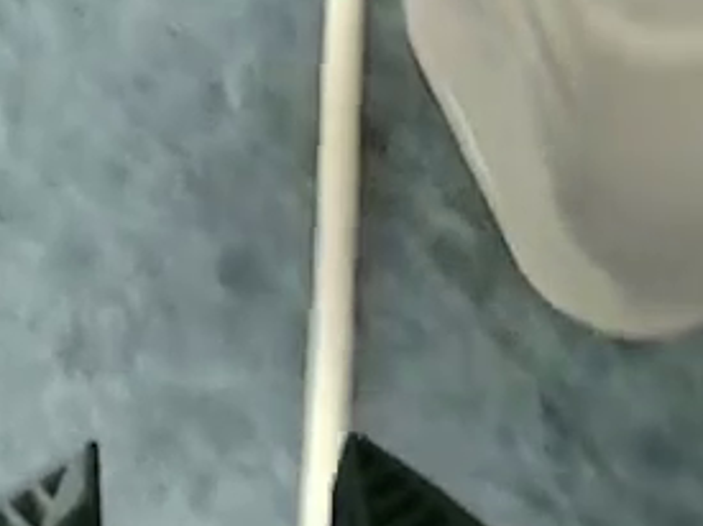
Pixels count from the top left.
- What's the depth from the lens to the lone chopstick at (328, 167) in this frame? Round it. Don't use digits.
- eighteen centimetres
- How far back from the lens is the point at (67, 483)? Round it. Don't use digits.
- eleven centimetres
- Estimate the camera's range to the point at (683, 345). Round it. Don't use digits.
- seventeen centimetres
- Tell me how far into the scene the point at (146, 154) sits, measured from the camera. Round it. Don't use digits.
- nineteen centimetres
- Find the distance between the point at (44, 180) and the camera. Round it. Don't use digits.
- nineteen centimetres
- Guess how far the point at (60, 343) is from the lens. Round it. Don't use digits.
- nineteen centimetres
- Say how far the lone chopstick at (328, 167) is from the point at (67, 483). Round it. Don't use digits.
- eight centimetres
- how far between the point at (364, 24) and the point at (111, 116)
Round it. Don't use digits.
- four centimetres
